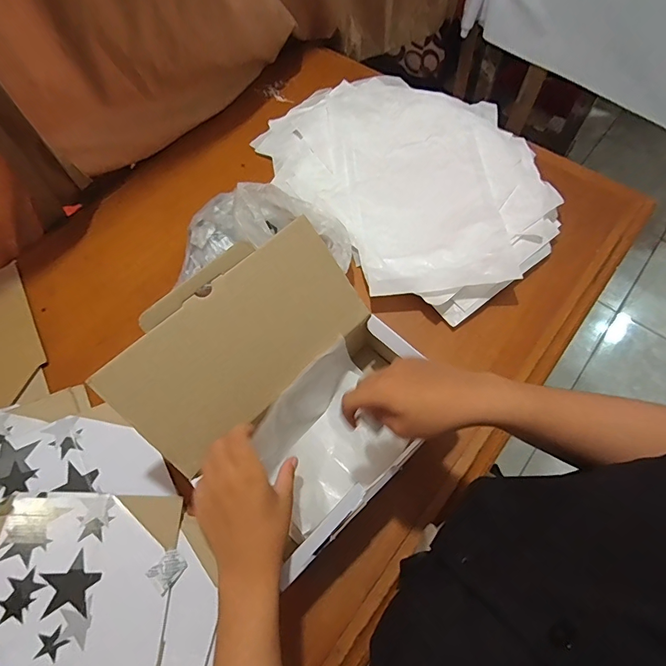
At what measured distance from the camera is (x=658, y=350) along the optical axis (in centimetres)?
140.7

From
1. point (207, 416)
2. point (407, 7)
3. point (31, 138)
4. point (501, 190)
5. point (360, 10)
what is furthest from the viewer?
point (407, 7)

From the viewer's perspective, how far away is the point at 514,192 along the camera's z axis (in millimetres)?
664

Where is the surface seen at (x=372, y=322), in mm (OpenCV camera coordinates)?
(49, -13, 514)

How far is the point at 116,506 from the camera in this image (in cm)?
49.7

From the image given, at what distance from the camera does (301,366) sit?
488 mm

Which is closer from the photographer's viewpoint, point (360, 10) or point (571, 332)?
point (571, 332)

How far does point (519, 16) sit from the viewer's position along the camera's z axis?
0.922 meters

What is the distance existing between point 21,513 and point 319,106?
2.510 ft

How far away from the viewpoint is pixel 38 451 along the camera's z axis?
0.520 meters

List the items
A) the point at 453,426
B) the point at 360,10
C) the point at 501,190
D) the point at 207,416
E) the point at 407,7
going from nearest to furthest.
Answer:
the point at 453,426 < the point at 207,416 < the point at 501,190 < the point at 360,10 < the point at 407,7

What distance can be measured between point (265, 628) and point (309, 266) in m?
0.338

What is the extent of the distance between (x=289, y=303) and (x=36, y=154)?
0.458 meters

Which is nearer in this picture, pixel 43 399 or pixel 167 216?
pixel 43 399

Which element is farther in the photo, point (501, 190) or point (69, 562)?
point (501, 190)

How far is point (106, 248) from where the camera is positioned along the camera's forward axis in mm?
700

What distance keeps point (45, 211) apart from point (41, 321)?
0.680 ft

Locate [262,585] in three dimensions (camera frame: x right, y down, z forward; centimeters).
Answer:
(-5.6, 20.4, 33.5)

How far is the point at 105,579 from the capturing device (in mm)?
459

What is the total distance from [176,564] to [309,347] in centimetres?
29.2

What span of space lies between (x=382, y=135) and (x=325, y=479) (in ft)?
1.953

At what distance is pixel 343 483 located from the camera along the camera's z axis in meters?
0.498

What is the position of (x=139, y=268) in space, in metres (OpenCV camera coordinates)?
(-0.320, -0.106, 0.688)
